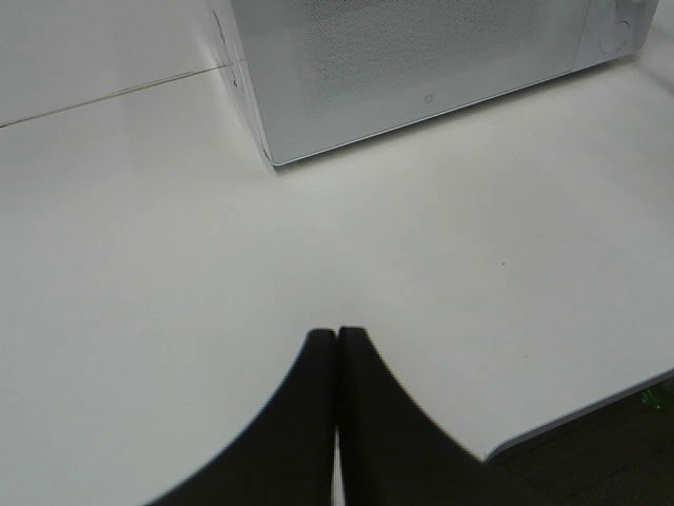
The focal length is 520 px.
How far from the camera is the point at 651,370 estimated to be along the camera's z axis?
0.369m

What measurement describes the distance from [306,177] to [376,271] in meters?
0.143

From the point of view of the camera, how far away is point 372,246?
47.0 cm

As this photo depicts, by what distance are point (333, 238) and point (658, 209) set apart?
0.289m

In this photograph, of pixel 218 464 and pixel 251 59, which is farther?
pixel 251 59

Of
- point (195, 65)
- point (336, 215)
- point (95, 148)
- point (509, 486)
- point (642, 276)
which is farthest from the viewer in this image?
point (195, 65)

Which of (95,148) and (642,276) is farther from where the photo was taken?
(95,148)

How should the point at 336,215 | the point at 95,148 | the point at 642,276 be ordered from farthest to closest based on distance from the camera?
the point at 95,148, the point at 336,215, the point at 642,276

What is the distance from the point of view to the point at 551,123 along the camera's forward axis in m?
0.556

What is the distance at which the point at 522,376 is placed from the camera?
37.5cm

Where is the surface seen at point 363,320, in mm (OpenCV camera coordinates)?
(23, 73, 420)

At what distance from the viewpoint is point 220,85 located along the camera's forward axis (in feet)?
2.216

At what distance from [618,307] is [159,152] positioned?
0.485 m

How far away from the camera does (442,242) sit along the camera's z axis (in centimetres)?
46.4

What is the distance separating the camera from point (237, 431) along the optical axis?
1.217 feet

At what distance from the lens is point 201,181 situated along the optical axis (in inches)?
21.86

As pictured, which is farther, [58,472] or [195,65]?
[195,65]

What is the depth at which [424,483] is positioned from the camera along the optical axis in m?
0.062

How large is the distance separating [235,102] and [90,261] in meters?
0.265

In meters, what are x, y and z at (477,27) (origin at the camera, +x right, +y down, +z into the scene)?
(0.137, -0.194, 0.502)

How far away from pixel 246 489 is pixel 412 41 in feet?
1.582

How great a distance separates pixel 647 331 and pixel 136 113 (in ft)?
1.938

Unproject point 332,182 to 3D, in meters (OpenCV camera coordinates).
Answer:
(-0.003, -0.048, 0.532)
